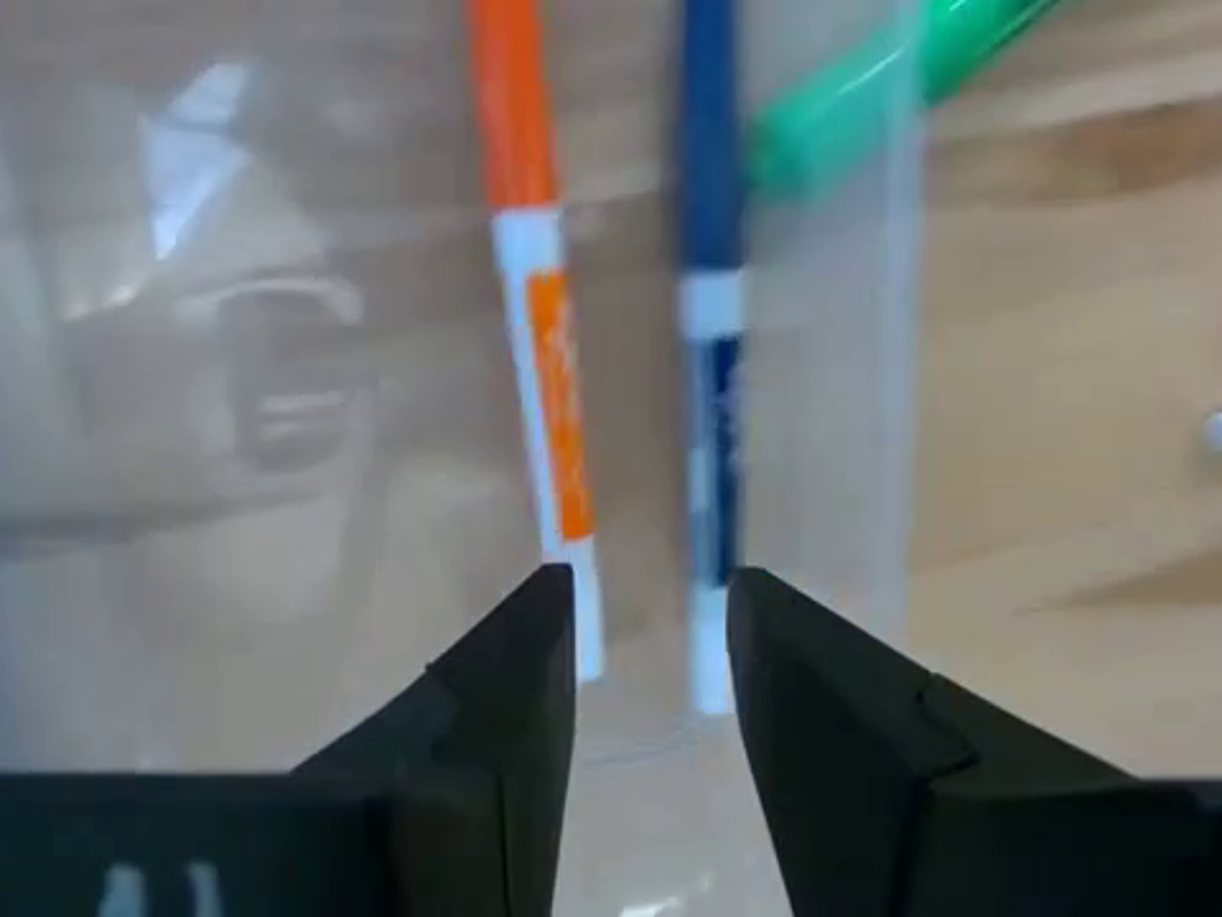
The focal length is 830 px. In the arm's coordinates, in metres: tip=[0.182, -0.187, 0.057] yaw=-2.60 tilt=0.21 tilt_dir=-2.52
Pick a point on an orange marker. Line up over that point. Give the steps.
Orange marker: pixel (535, 342)
Spot straight below the gripper: (584, 475)
Offset right in the image ~ -0.009 m
Offset up in the image ~ 0.026 m
Image right, in the arm's axes = (cos(yaw), sin(yaw)) = (cos(-2.60), sin(-2.60)) = (-0.857, -0.516)
Image up, in the arm's axes = (-sin(yaw), cos(yaw)) = (0.516, -0.857)
Move = offset right * image right + offset up * image up = -0.009 * (-0.857, -0.516) + 0.026 * (0.516, -0.857) = (0.021, -0.018) m
New position = tip + move = (0.182, -0.187) + (0.021, -0.018) = (0.203, -0.205) m
Distance to move = sqrt(0.021**2 + (-0.018)**2) = 0.028 m
Lined up before moving (within 0.02 m)? 0.028 >= 0.02, so no
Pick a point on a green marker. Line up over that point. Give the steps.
Green marker: pixel (818, 128)
Spot straight below the gripper: (584, 475)
Offset right in the image ~ 0.041 m
Offset up in the image ~ 0.063 m
Image right, in the arm's axes = (cos(yaw), sin(yaw)) = (cos(-2.60), sin(-2.60)) = (-0.857, -0.516)
Image up, in the arm's axes = (-sin(yaw), cos(yaw)) = (0.516, -0.857)
Move = offset right * image right + offset up * image up = 0.041 * (-0.857, -0.516) + 0.063 * (0.516, -0.857) = (-0.003, -0.075) m
New position = tip + move = (0.182, -0.187) + (-0.003, -0.075) = (0.179, -0.262) m
Distance to move = sqrt((-0.003)**2 + (-0.075)**2) = 0.075 m
Lined up before moving (within 0.02 m)? 0.075 >= 0.02, so no
